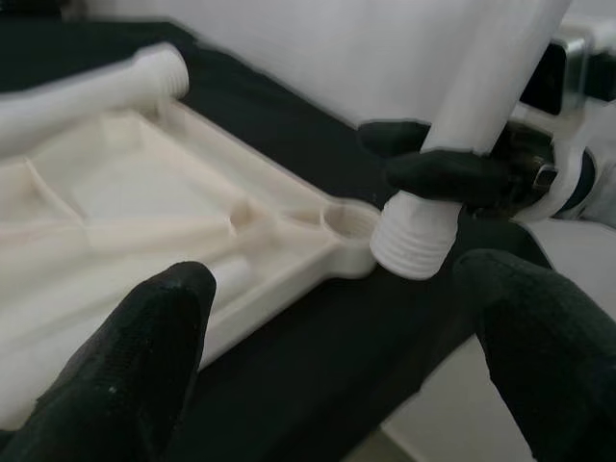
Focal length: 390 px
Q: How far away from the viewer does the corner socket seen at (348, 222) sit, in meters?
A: 0.32
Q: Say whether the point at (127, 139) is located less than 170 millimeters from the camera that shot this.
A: nope
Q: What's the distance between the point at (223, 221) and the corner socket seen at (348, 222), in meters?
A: 0.10
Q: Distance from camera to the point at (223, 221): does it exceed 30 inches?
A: nope
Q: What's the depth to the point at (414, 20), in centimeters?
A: 50
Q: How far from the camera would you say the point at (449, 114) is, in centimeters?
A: 21
